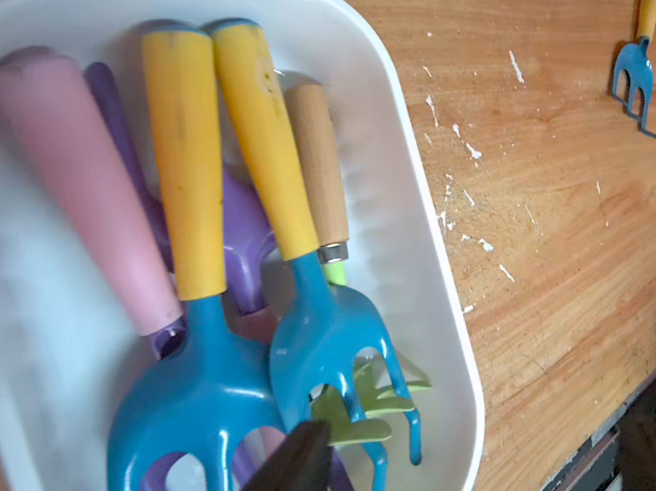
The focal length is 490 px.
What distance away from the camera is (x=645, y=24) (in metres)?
0.451

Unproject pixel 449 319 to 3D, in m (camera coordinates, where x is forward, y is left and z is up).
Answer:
(0.246, -0.062, -0.035)

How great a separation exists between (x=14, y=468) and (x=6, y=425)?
1.1 cm

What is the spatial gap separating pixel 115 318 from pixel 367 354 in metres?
0.116

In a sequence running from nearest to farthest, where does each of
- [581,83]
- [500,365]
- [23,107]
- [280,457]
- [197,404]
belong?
[280,457] → [23,107] → [197,404] → [500,365] → [581,83]

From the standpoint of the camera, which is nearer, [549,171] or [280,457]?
[280,457]

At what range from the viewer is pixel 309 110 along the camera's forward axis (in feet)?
0.839

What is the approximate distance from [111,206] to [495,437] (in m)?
0.270

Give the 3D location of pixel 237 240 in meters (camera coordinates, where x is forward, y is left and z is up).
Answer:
(0.239, 0.037, 0.004)

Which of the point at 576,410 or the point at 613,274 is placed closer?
the point at 576,410

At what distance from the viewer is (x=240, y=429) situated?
8.68 inches

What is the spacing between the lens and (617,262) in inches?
16.40

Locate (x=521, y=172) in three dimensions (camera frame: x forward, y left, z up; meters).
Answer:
(0.361, -0.152, 0.053)

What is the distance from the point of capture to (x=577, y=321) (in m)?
0.384

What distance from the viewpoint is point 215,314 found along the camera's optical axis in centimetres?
22.2

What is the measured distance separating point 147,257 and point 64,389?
57 millimetres

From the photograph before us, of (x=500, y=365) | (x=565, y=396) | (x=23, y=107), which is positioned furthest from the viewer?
(x=565, y=396)

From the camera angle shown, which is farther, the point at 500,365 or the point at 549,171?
the point at 549,171

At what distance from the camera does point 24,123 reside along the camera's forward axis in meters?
0.197

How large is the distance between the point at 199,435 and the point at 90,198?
0.092 m

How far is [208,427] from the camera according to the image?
0.713ft

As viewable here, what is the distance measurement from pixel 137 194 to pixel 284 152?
0.057 metres

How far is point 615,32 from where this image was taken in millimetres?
440
